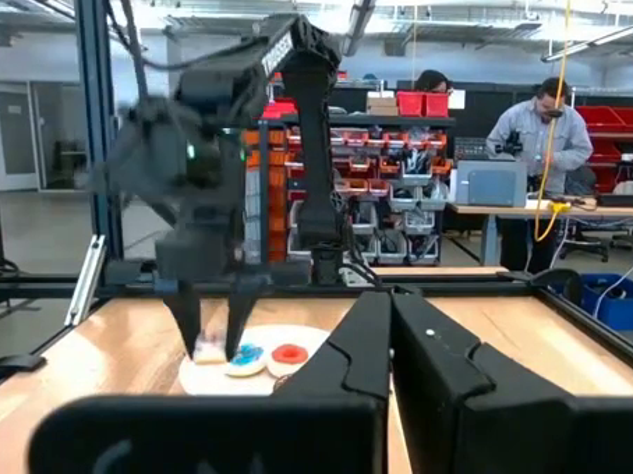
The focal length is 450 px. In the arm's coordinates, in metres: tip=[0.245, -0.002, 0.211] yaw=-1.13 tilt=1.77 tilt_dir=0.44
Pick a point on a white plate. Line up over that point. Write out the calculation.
White plate: at (204, 378)
Going straight down, the gripper lands: below the image
Offset right in the image ≈ -0.160 m
Offset up in the image ≈ 0.355 m
Image right, in the arm's axes = (cos(yaw), sin(yaw)) = (cos(-1.13), sin(-1.13)) = (0.427, -0.904)
Image up, in the arm's axes = (-sin(yaw), cos(yaw)) = (0.904, 0.427)
Move = offset right × image right + offset up × image up = -0.160 × (0.427, -0.904) + 0.355 × (0.904, 0.427) = (0.253, 0.296) m
Goal = tip + move = (0.245, -0.002) + (0.253, 0.296) = (0.498, 0.294) m
Length of the move = √(0.253² + 0.296²) = 0.389 m
Lined up before the move (within 0.02 m)? 0.389 ≥ 0.02, so no
